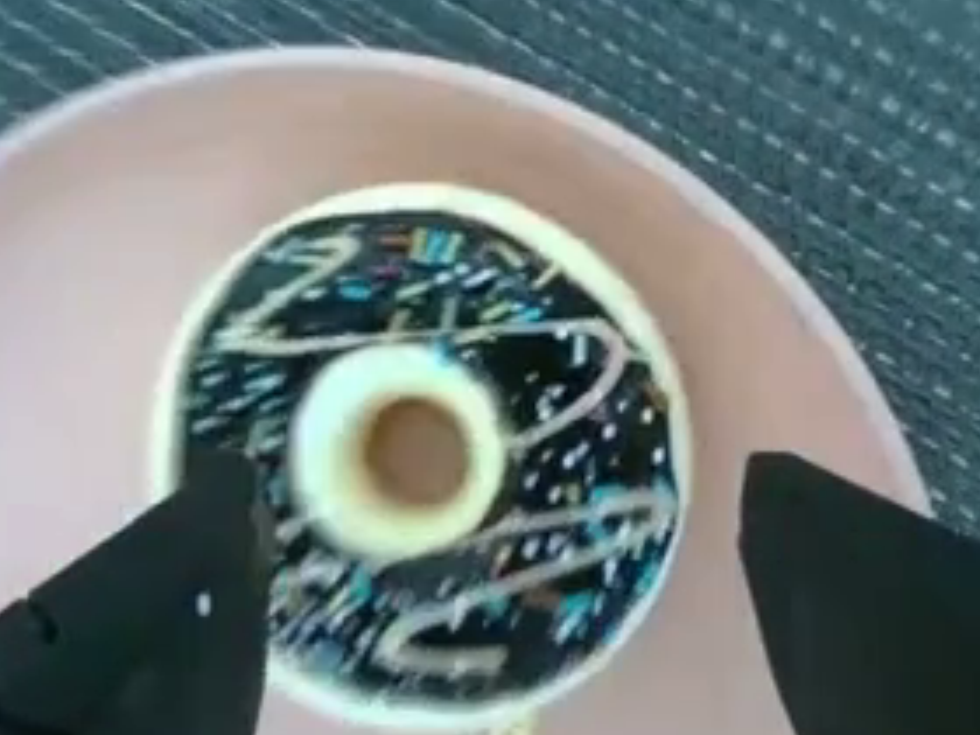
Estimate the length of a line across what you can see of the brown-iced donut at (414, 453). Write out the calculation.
Physical size ≈ 7.7 cm
Edge pixels: (293, 221), (575, 684)
Size in pixels = sqrt((575 - 293)^2 + (684 - 221)^2) = 542 px
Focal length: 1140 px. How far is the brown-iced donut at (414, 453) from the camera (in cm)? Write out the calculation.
Distance = focal length * physical size / size in pixels = 1140 * 7.7 / 542 = 16.2 cm
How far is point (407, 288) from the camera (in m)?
0.163
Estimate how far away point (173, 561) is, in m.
0.081
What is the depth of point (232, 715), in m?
0.088
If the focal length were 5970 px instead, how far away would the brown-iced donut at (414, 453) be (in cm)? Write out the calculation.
Distance = focal length * physical size / size in pixels = 5970 * 7.7 / 542 = 84.8 cm
